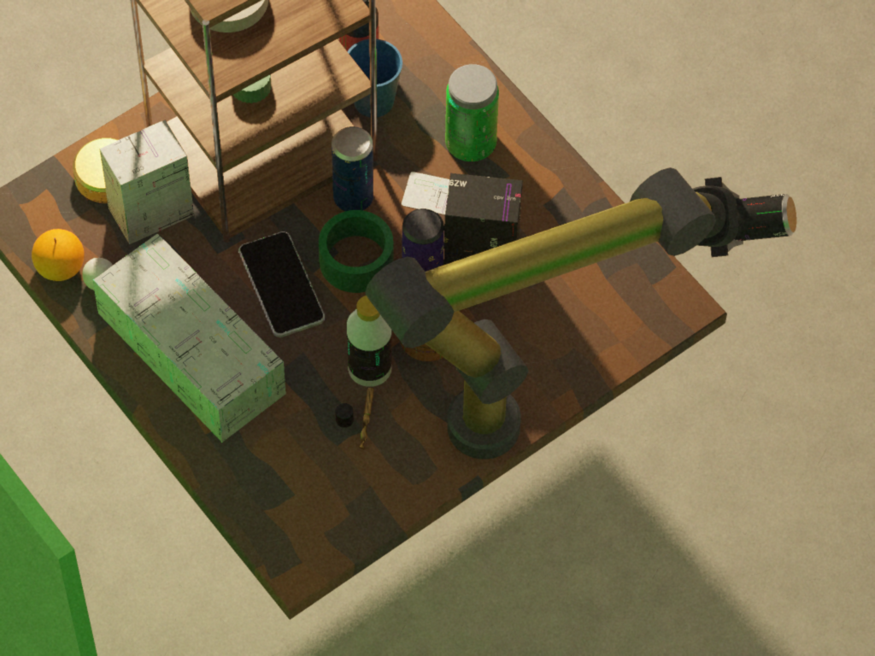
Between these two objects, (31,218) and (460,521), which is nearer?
(31,218)

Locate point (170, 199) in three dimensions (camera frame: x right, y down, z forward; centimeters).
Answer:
(-34.5, -16.6, 393.1)

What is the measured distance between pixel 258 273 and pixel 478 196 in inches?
12.66

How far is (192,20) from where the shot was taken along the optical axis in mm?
3743

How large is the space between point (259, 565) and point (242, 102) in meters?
0.594

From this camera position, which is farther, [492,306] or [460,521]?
[460,521]

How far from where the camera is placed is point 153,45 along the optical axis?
16.946 ft

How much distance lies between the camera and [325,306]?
3927 millimetres

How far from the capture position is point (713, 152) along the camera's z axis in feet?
16.635

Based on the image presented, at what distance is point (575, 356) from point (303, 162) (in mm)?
453

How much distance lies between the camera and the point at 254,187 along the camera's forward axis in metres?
3.998

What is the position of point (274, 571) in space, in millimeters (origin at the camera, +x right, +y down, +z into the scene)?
(-200, 300, 3740)

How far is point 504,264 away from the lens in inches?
135.90

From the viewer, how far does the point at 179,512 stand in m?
4.730

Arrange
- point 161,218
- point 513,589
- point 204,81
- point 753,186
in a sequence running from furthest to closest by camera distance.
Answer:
point 753,186, point 513,589, point 161,218, point 204,81

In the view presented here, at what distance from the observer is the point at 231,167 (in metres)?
3.840

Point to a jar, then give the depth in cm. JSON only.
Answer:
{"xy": [472, 113], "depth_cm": 393.4}

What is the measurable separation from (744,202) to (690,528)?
1.045 metres
